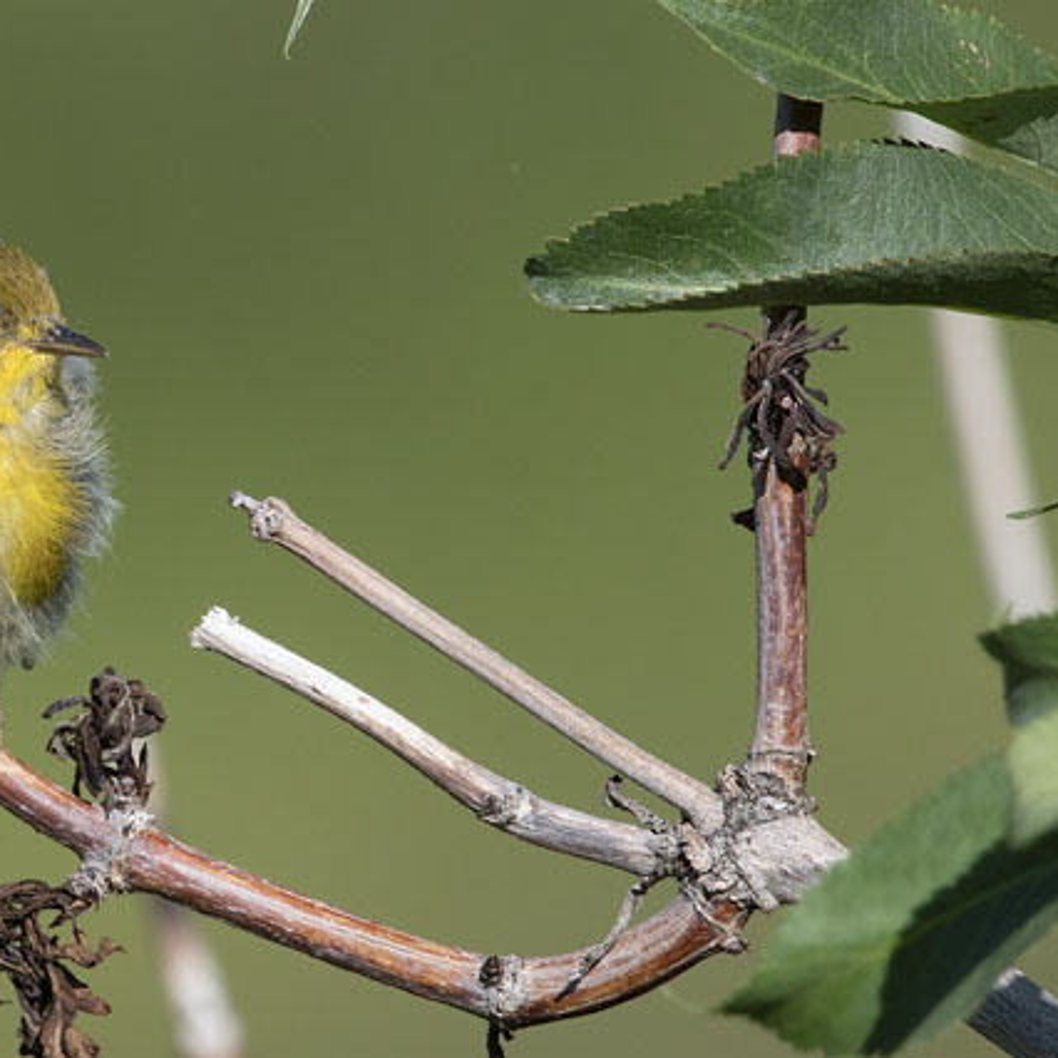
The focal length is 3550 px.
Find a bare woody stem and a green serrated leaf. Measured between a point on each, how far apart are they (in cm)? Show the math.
Bare woody stem: pixel (786, 557), depth ≈ 58.3 cm
Green serrated leaf: pixel (905, 249), depth ≈ 55.2 cm
Difference in the image plane ≈ 4.8 cm
Depth difference = 58.3 - 55.2 = 3.1 cm
Distance = √(difference in the image plane² + depth difference²) = √(4.8² + 3.1²) = 5.7 cm
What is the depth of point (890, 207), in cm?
55.5
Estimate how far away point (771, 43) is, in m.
0.559
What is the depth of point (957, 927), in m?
0.482
